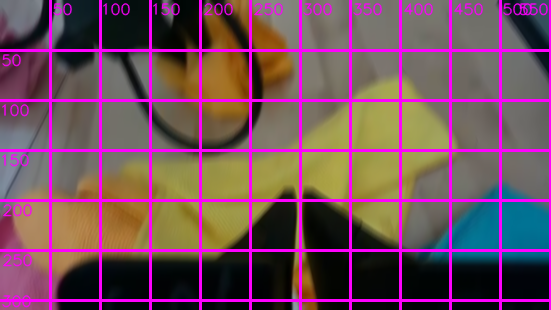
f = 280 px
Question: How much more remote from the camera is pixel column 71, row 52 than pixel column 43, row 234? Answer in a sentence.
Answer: Depth difference is 65 millimetres.

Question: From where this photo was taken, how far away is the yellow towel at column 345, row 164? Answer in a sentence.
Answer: The yellow towel at column 345, row 164 sits about 205 millimetres away.

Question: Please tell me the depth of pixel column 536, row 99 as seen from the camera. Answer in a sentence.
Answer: It's roughly 246 millimetres from the lens.

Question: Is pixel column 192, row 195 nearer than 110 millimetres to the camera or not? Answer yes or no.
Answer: no

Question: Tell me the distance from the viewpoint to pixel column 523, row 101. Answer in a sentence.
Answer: I'd say 247 millimetres.

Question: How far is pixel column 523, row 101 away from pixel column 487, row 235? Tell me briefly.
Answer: Just about 147 millimetres.

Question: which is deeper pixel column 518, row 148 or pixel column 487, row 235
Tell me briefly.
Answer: Looks like pixel column 518, row 148.

